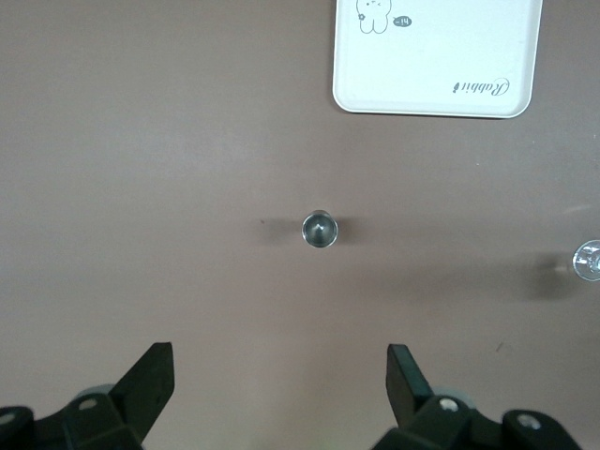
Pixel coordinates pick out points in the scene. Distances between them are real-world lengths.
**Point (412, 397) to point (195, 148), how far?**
21.7 inches

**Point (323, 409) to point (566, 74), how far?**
26.8 inches

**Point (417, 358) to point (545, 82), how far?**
19.4 inches

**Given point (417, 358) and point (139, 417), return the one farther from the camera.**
point (417, 358)

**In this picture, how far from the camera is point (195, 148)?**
23.2 inches

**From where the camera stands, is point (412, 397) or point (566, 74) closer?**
point (412, 397)

